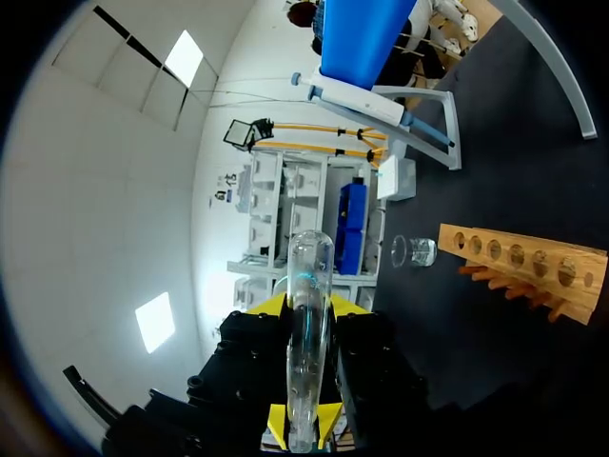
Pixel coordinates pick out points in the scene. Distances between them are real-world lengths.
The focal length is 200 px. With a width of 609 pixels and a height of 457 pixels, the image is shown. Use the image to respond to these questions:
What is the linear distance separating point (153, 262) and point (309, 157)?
2.08 meters

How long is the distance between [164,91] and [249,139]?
3.991 ft

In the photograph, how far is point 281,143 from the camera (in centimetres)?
169.9

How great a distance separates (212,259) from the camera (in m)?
2.43

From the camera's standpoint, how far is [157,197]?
66.98 inches

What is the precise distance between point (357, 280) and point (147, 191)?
7.545 ft

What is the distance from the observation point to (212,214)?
2.39m

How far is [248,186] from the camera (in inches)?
92.83

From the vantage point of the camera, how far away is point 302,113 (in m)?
2.28

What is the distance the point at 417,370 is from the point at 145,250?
228.7cm

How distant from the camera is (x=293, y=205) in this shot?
6.033 ft

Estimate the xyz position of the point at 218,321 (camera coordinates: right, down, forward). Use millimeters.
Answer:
(-1330, 1453, 2498)

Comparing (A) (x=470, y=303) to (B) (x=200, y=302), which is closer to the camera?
(A) (x=470, y=303)

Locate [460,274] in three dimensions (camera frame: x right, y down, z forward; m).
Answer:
(0.259, 0.089, 0.263)

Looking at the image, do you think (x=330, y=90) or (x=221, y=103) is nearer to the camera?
(x=330, y=90)

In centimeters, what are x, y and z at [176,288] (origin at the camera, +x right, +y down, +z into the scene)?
(-171.7, 84.7, 210.6)

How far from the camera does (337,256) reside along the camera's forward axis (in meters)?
2.22

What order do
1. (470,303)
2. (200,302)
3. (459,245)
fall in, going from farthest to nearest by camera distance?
(200,302) > (470,303) > (459,245)

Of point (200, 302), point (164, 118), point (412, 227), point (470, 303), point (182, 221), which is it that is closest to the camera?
point (470, 303)

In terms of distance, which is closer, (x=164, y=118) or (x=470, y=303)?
(x=470, y=303)

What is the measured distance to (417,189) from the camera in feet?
1.48

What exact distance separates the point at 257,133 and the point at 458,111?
199.7 cm

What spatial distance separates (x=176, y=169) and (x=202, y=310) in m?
2.02
